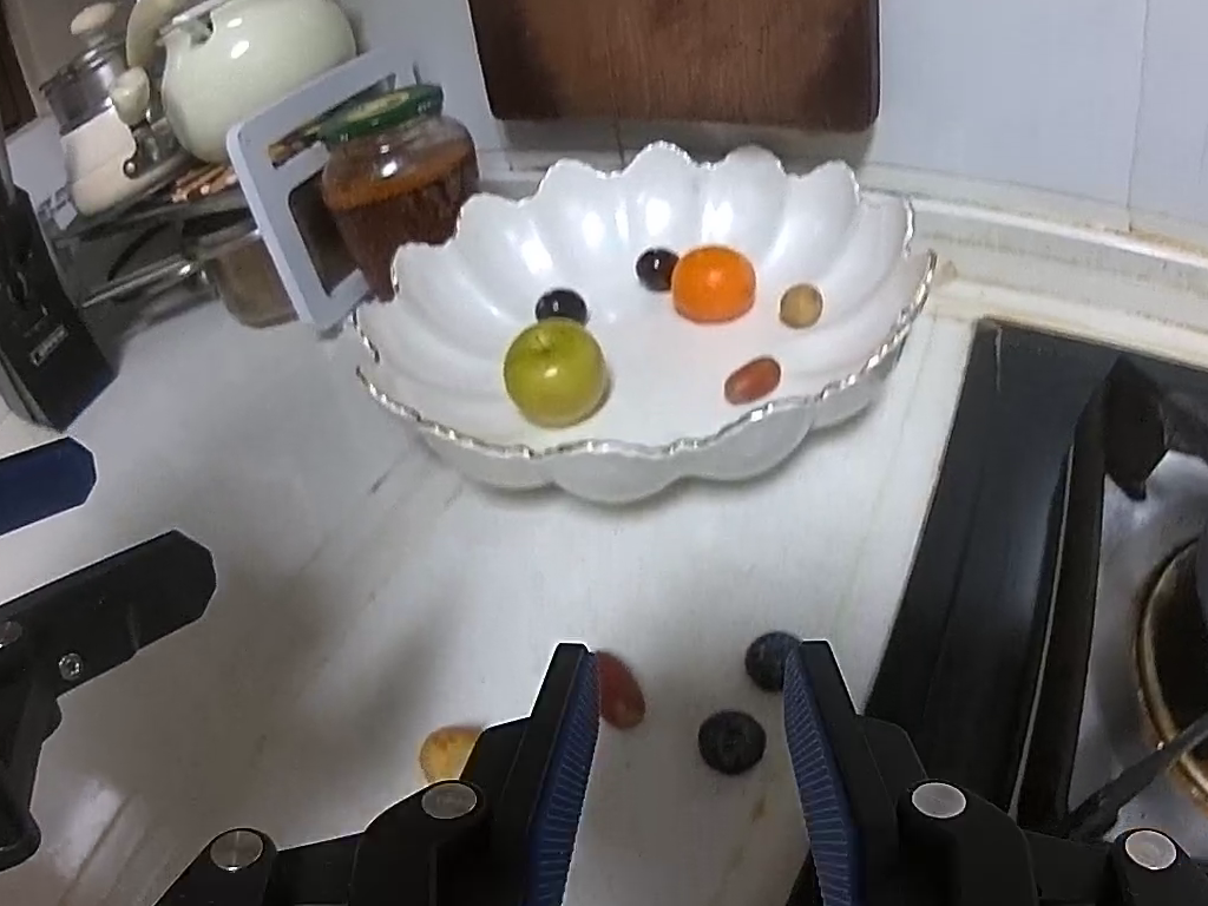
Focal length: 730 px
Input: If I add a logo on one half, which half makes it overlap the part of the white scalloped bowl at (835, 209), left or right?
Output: right
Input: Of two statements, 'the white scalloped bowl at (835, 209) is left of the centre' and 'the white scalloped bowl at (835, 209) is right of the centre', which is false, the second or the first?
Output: the first
